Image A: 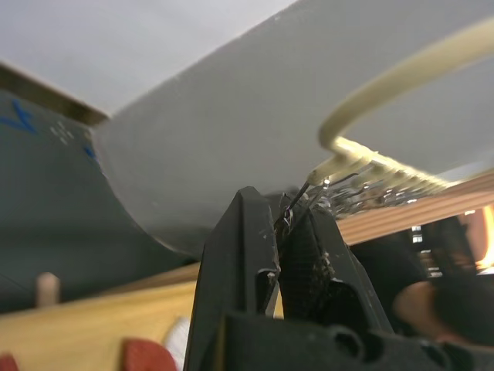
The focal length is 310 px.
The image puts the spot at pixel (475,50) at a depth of 2.8 inches.
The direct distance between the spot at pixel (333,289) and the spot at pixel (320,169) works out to 1.3 inches.
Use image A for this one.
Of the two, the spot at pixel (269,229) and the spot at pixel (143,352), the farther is the spot at pixel (143,352).
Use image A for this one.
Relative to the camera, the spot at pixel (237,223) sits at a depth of 2.8 inches.
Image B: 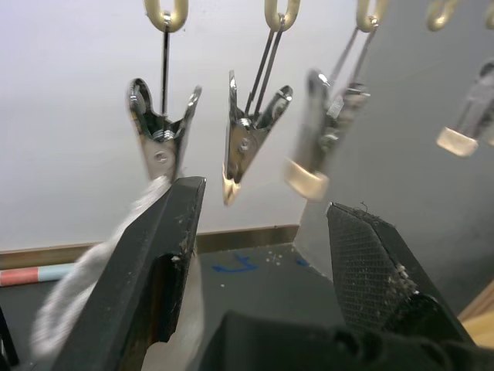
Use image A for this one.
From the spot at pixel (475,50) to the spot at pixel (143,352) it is 11.7 inches.
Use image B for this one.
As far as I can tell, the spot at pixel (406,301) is 2.5 inches from the camera.
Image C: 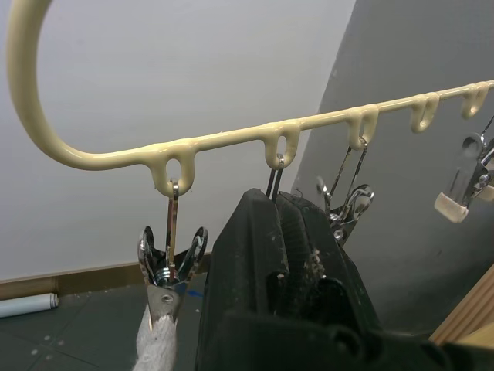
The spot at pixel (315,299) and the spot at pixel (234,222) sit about 1.1 inches from each other.
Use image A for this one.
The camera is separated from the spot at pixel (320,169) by 3.2 inches.
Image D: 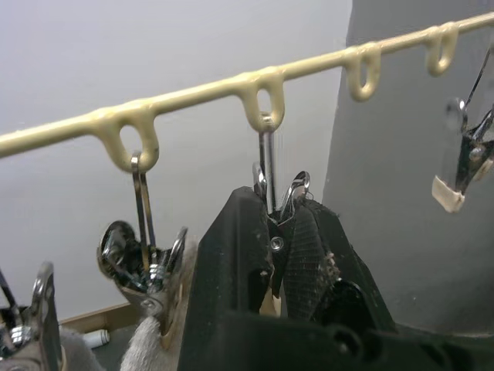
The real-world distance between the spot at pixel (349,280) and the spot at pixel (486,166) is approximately 7.2 inches.
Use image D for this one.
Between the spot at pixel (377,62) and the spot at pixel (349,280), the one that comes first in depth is the spot at pixel (349,280).
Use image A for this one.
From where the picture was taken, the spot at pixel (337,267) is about 2.5 inches away.
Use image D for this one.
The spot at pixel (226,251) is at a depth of 2.7 inches.
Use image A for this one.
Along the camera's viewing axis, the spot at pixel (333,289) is 2.4 inches out.
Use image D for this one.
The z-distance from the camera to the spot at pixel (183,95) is 3.9 inches.
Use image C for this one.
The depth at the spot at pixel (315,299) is 2.6 inches.
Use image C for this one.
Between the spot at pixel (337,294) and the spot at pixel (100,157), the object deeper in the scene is the spot at pixel (100,157).
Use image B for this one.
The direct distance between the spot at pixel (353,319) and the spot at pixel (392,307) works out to 0.6 inches.
